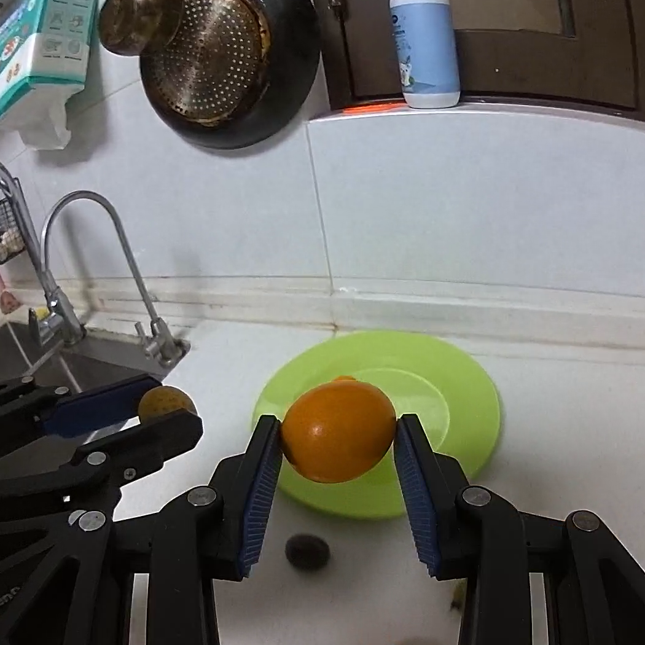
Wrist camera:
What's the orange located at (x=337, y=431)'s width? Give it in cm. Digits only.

3.8

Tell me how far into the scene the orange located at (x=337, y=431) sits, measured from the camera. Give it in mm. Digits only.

110

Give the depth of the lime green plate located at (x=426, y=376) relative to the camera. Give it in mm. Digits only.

364

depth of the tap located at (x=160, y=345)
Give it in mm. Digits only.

463

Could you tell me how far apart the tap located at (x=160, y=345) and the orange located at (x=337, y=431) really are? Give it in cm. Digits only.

42.5

